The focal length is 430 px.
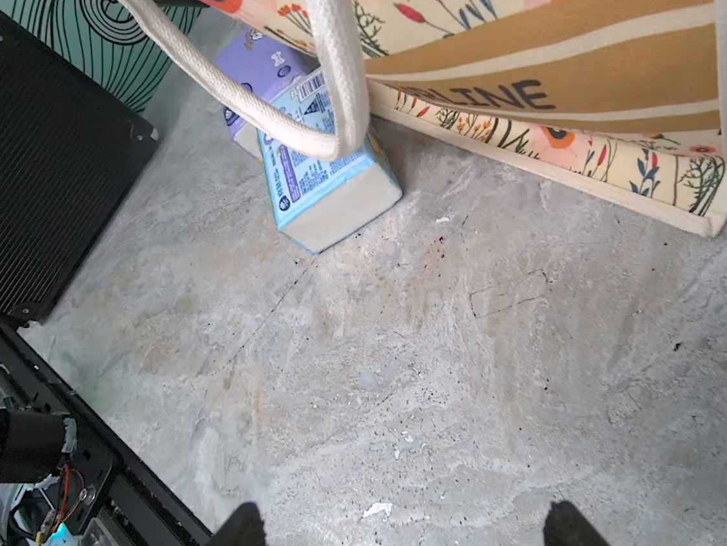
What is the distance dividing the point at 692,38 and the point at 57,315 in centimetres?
69.7

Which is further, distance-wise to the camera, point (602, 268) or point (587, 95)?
point (602, 268)

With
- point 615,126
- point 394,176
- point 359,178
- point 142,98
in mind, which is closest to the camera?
point 615,126

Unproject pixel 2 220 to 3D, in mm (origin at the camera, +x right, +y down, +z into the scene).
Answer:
(-415, -56, 535)

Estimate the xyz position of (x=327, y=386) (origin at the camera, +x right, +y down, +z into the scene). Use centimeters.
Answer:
(-2.7, 8.5, 34.9)

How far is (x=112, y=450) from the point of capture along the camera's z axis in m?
0.444

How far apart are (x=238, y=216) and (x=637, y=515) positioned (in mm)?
425

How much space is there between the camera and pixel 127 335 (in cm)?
50.5

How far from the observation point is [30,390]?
561 millimetres

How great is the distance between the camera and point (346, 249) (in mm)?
391

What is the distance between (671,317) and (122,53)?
32.03 inches

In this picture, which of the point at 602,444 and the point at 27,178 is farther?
the point at 27,178

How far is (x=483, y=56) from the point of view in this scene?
0.220 m

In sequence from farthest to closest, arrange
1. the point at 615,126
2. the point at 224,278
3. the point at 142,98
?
the point at 142,98, the point at 224,278, the point at 615,126

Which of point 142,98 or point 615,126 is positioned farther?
point 142,98

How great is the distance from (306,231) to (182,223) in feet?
0.754

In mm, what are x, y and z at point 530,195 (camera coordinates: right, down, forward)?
(127, -54, 320)

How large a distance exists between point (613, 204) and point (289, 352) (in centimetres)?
27.4

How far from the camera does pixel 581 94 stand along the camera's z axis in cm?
21.6

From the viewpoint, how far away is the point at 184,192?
555 mm

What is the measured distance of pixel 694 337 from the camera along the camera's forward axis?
23.7 cm

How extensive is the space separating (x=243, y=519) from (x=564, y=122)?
251 mm

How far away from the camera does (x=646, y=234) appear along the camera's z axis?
0.270 meters
